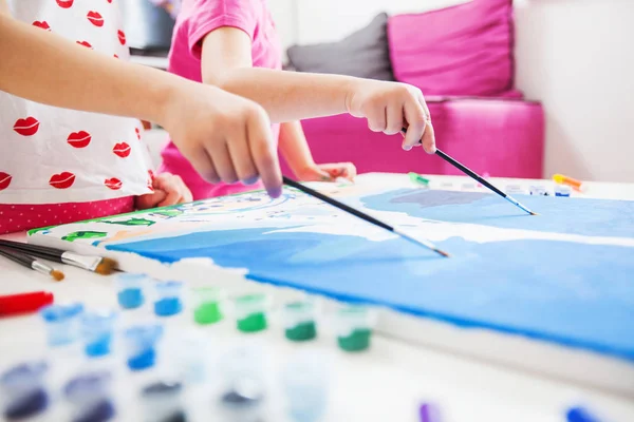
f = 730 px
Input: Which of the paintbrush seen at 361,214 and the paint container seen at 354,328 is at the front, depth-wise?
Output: The paint container.
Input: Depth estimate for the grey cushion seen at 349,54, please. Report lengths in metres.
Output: Around 2.00 m.
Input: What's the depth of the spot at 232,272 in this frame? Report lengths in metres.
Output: Around 0.54 m.
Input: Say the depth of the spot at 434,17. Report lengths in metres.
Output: Around 1.89 m.
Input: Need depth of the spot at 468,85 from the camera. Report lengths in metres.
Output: Around 1.86 m.
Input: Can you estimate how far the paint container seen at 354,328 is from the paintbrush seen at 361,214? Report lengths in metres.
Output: Around 0.12 m.
